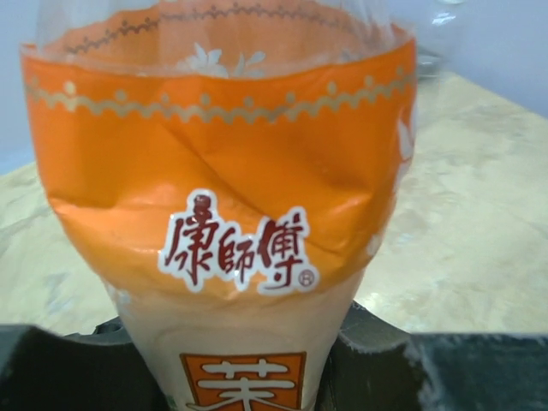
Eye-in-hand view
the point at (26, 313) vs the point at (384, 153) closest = the point at (384, 153)
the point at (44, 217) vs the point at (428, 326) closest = the point at (428, 326)
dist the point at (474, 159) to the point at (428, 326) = 28.4 centimetres
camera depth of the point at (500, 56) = 57.6 centimetres
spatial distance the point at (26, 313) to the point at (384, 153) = 48.2 centimetres
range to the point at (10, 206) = 49.0 centimetres
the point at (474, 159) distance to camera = 50.5 centimetres
